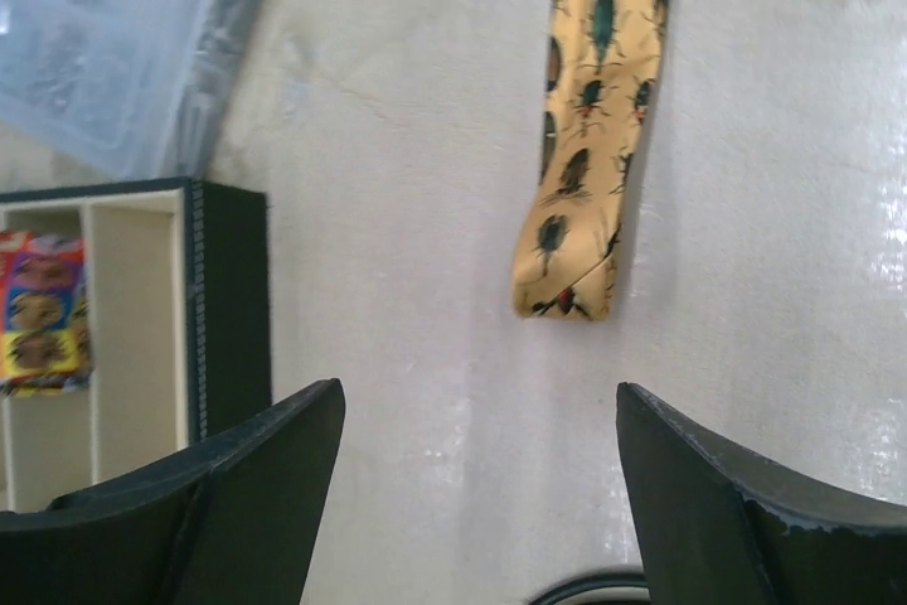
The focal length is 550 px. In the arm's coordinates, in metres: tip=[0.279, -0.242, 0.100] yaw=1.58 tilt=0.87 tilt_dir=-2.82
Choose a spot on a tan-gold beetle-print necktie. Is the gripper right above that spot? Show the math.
Tan-gold beetle-print necktie: at (606, 40)
Spot straight below the gripper: (562, 355)
Error right in the image ≈ 0.021 m
Error up in the image ≈ 0.128 m
Image right, in the arm's axes = (cos(yaw), sin(yaw)) = (cos(1.58), sin(1.58)) = (-0.009, 1.000)
Image up, in the arm's axes = (-sin(yaw), cos(yaw)) = (-1.000, -0.009)
Move = error right × image right + error up × image up = 0.021 × (-0.009, 1.000) + 0.128 × (-1.000, -0.009) = (-0.128, 0.020) m
Goal = tip + move = (0.279, -0.242) + (-0.128, 0.020) = (0.151, -0.222) m
Length of the move = √((-0.128)² + 0.020²) = 0.130 m
Lined up (within 0.02 m)? 0.130 ≥ 0.02, so no
